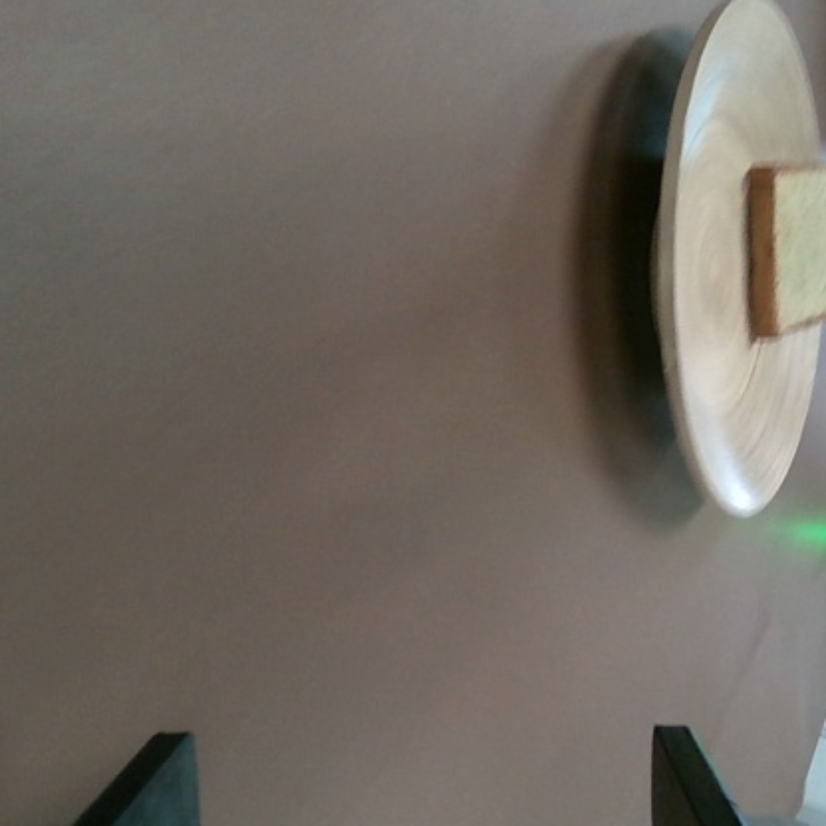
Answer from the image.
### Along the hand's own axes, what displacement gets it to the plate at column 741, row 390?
7.1 in right, 2.9 in up, 13.5 in forward.

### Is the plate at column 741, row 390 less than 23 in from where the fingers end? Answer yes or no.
Yes.

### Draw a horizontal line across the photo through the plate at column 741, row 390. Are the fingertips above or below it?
Below.

